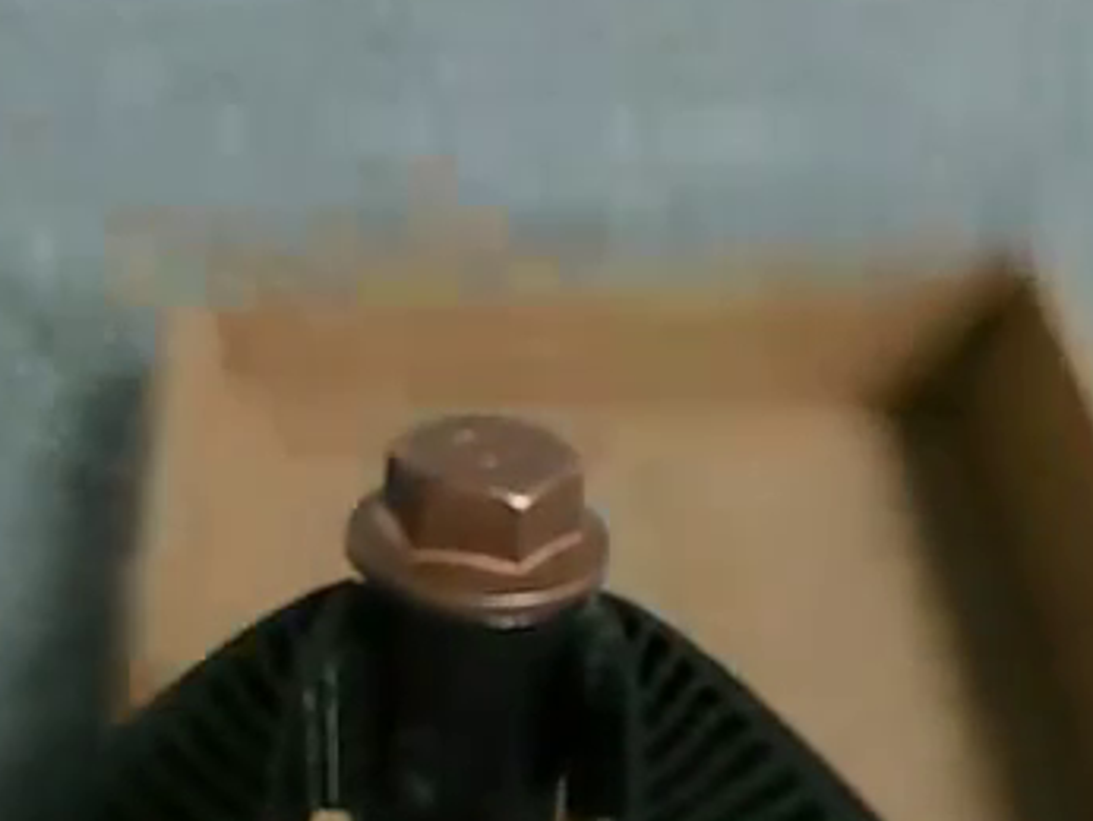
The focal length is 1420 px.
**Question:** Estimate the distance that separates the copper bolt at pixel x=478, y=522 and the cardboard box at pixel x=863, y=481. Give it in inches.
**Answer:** 6.7 in.

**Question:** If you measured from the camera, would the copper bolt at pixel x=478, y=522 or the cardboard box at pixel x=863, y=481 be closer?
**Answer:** The copper bolt.

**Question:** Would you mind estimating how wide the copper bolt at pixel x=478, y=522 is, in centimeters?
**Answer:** 2.0 cm.

